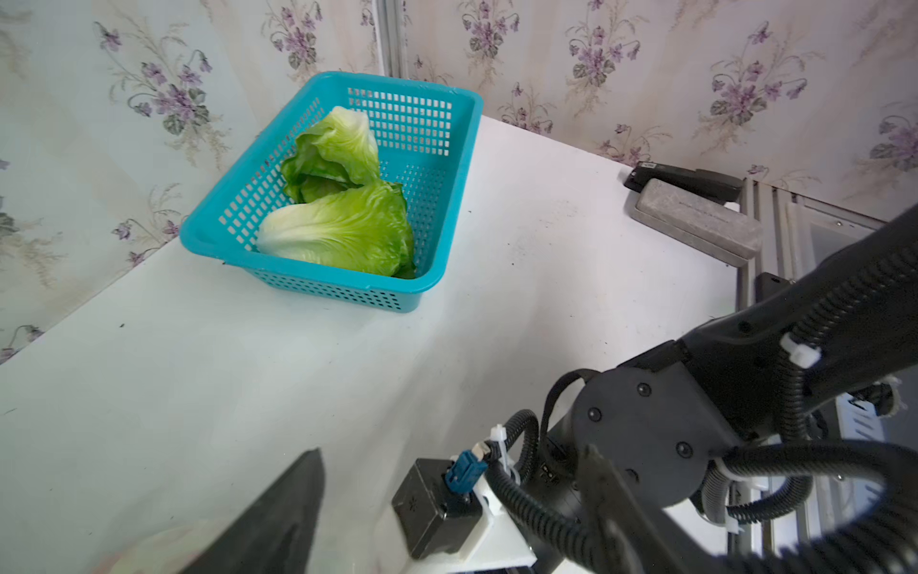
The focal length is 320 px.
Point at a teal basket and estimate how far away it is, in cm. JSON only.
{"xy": [425, 118], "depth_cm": 51.2}
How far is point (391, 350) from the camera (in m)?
0.367
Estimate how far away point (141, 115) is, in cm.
39.5
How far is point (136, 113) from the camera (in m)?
0.392
